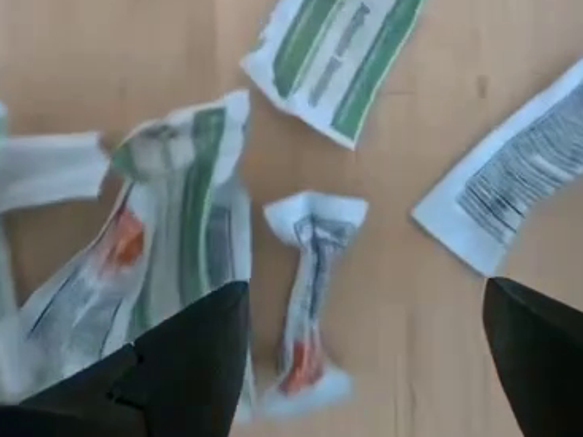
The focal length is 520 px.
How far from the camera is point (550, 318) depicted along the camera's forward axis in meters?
0.081

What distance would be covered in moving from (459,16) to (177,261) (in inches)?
3.67

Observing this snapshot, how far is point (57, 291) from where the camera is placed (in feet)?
0.394

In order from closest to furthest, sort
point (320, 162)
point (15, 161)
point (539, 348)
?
point (539, 348) → point (15, 161) → point (320, 162)

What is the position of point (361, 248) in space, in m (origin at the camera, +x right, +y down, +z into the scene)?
(0.019, 0.008, 0.135)

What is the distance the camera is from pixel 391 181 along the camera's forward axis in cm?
13.3

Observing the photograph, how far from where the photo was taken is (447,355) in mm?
141

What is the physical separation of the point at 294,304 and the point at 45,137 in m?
0.069

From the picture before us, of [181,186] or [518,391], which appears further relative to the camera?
[181,186]

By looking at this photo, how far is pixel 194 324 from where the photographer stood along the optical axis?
0.267ft

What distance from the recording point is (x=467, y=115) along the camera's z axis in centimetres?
13.1

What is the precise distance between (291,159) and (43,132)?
2.35 inches

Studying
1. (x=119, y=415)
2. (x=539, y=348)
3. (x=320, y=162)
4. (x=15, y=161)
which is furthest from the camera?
(x=320, y=162)

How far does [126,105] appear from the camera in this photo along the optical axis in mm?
126

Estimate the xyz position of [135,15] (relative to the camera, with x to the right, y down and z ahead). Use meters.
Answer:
(-0.037, -0.049, 0.123)

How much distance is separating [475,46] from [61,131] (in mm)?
105

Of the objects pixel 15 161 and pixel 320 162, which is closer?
pixel 15 161

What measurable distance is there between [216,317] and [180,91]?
65mm

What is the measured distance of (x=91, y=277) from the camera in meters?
0.122

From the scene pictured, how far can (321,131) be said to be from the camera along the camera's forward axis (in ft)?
0.413

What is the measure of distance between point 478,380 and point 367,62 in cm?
9.2

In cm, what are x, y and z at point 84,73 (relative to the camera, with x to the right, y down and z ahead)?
(-4.9, -3.5, 12.4)
